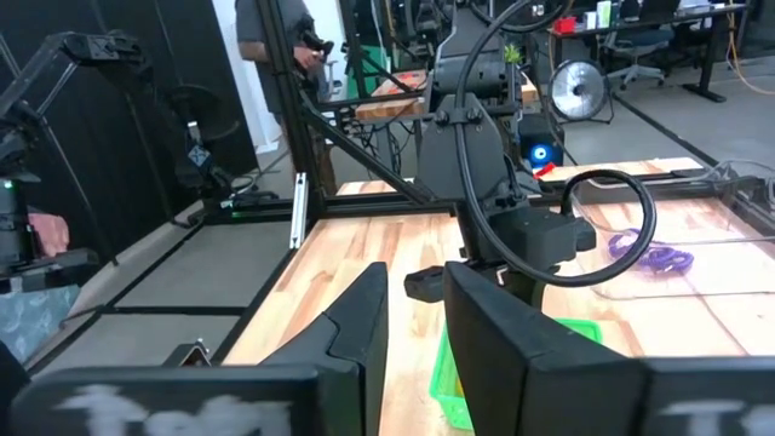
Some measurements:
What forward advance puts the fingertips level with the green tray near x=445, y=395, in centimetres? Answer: The forward offset of the green tray near x=445, y=395 from the gripper's fingertips along the gripper's pointing direction is 17.1 centimetres.
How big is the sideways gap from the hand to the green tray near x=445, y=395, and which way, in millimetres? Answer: Taken left-right from the claw, the green tray near x=445, y=395 is located 41 millimetres right.
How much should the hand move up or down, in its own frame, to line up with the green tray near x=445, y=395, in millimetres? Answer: In the end effector's frame, the vertical correction needed to align with the green tray near x=445, y=395 is 214 millimetres down.
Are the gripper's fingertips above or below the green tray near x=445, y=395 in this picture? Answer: The gripper's fingertips appear above the green tray near x=445, y=395 in the picture.
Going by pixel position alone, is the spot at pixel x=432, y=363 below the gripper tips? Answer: Yes.
